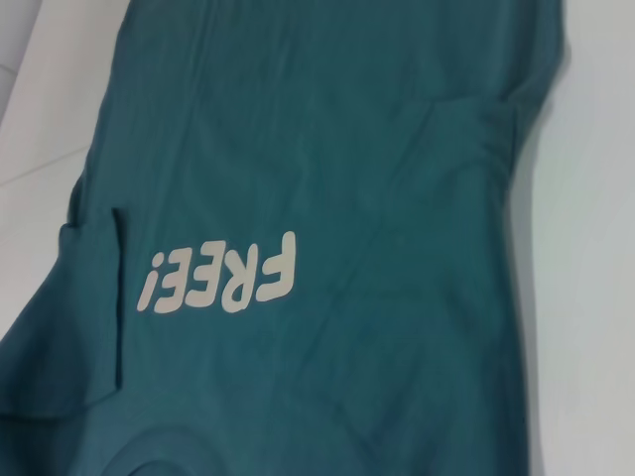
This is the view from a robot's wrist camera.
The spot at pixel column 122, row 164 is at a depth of 0.63 meters.
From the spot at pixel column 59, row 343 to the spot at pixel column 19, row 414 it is 0.07 meters.
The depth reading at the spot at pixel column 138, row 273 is 0.53 meters.
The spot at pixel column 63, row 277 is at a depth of 0.60 meters.
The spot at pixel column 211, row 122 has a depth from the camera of 0.54 meters.
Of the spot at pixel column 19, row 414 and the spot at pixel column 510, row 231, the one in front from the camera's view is the spot at pixel column 510, row 231.
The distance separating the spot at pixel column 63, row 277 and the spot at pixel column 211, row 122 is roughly 0.22 meters.
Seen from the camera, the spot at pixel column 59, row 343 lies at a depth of 0.57 meters.
